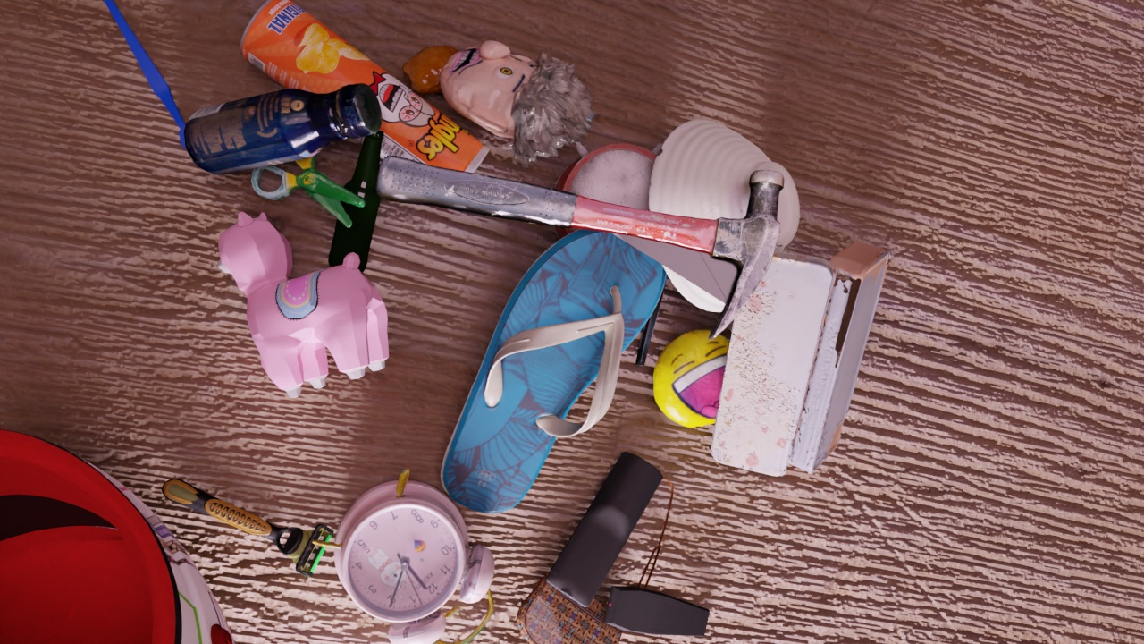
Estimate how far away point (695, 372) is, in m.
0.76
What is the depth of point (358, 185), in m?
0.68
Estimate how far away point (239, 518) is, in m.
0.69
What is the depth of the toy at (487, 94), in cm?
71.3
